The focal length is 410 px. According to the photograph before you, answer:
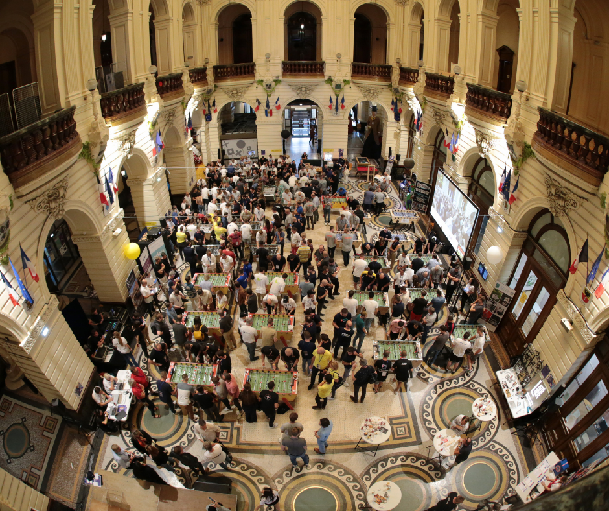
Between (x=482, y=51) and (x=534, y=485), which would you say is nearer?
(x=534, y=485)

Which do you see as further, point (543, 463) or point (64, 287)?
point (64, 287)

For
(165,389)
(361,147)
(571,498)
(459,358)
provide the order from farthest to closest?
(361,147) → (459,358) → (165,389) → (571,498)

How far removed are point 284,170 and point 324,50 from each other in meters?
6.39

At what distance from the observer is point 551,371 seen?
852cm

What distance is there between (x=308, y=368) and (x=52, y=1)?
9714 mm

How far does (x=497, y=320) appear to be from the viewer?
36.5 feet

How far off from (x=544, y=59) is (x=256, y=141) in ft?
50.7

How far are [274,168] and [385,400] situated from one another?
1367 centimetres

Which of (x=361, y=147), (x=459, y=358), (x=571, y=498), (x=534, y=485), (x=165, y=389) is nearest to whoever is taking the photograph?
(x=571, y=498)

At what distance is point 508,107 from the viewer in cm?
1058

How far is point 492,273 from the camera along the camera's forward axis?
461 inches

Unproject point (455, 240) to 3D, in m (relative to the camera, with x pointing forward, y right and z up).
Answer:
(13.84, 5.07, 0.51)

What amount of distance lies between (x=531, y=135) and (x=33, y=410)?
13.1 metres

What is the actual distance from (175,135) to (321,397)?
13.3 m

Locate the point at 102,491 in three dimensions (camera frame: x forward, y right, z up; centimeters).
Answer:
(721, -354, -413)

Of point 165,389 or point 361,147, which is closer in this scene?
point 165,389

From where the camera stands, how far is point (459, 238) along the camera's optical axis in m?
13.4

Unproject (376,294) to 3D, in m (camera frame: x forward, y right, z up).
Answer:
(11.60, 2.04, -1.09)

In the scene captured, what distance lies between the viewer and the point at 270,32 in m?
20.2

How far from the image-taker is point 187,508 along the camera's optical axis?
693cm

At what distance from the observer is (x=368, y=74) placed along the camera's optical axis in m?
21.1

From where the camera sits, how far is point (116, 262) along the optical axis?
37.9ft
